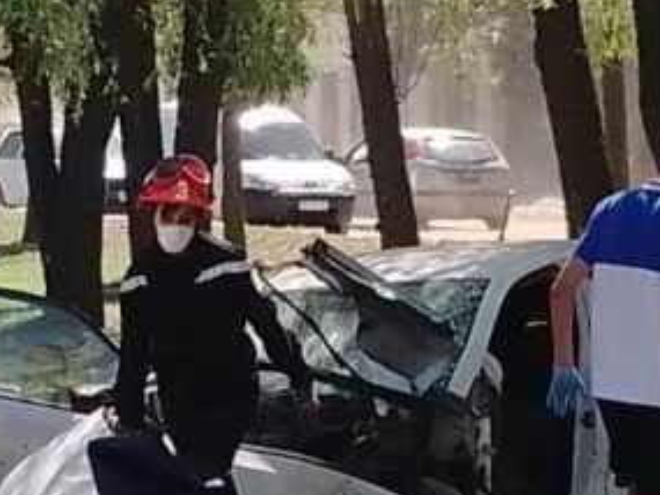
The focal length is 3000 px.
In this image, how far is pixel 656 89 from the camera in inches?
504

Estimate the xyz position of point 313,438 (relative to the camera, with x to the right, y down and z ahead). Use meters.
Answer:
(-0.06, 0.69, 10.81)

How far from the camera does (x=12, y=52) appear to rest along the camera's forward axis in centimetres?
2197

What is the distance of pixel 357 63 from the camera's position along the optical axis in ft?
79.8

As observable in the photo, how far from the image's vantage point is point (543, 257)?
11.5 m

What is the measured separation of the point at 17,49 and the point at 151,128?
1139 mm

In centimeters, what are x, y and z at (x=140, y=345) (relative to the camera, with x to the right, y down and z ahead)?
(-63, 33, 992)

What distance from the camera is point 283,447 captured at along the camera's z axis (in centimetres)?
1078

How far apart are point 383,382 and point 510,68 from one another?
54294 mm

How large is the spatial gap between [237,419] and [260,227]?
95.9 ft

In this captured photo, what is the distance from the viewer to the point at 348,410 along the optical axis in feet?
35.4

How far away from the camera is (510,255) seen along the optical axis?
1162cm

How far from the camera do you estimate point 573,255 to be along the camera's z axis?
9995 mm

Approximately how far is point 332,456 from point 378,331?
23.2 inches

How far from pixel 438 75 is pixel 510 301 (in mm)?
57502

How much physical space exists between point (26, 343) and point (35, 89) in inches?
417

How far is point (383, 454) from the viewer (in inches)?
419

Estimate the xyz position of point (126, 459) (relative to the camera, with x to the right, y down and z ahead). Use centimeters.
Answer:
(-67, 70, 990)
